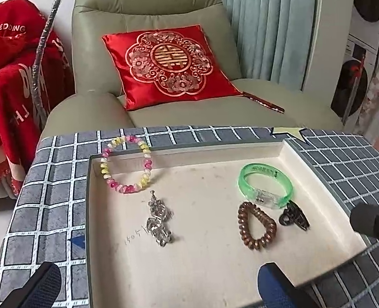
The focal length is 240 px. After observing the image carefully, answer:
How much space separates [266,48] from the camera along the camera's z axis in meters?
1.05

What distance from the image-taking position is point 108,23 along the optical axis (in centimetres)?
86.2

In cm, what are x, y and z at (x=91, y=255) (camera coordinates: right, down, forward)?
(-8.2, 8.5, 17.4)

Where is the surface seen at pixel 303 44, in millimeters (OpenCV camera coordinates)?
(527, -516, 916)

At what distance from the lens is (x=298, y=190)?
1.018 feet

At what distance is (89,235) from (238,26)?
1.37m

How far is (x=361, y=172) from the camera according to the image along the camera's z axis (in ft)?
1.27

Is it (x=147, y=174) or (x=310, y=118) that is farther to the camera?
(x=310, y=118)

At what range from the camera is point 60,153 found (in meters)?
0.33

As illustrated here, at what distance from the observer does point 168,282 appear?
0.18m

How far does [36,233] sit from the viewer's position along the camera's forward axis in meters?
0.21

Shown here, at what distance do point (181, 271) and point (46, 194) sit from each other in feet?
0.64

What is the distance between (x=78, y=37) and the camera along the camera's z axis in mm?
853

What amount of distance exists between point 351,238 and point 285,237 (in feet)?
0.30

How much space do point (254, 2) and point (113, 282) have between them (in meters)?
1.32

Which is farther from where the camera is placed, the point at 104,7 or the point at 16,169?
the point at 104,7

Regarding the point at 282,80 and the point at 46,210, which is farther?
the point at 282,80
